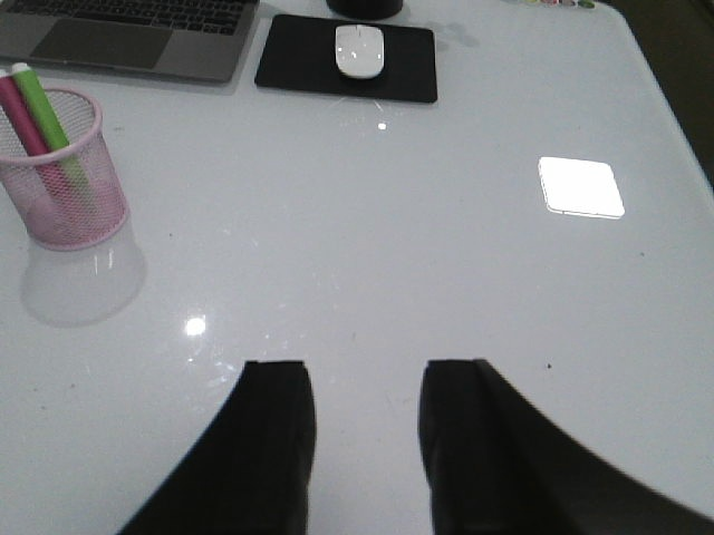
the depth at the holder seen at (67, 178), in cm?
40.5 centimetres
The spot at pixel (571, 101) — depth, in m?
0.644 metres
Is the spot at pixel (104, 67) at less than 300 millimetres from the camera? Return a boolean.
False
